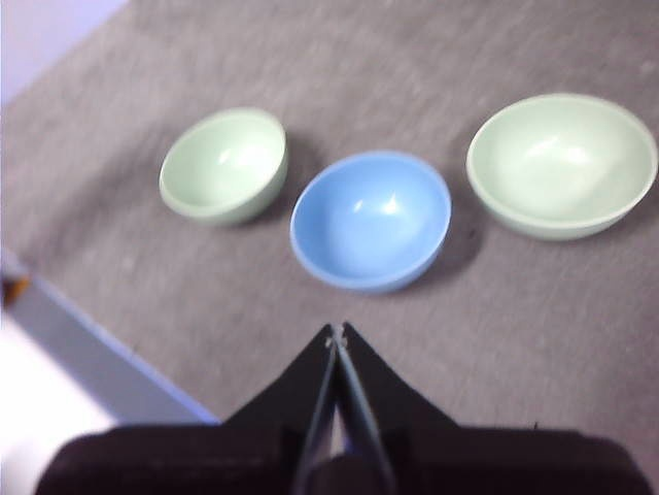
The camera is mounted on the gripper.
Input: The blue bowl at pixel <371, 219> is how far from the camera?
Output: 17.4 inches
Input: In this image, is the blue bowl at pixel <371, 219> narrower than 10 inches?
Output: yes
